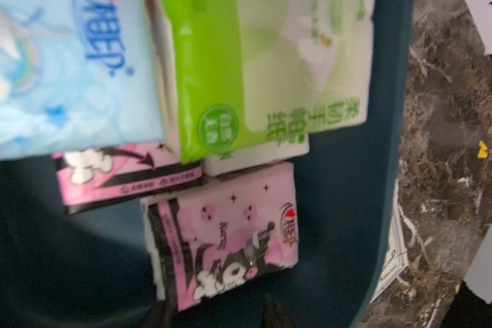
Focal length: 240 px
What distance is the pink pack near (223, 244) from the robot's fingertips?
0.024 metres
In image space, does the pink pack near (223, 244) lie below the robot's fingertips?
no
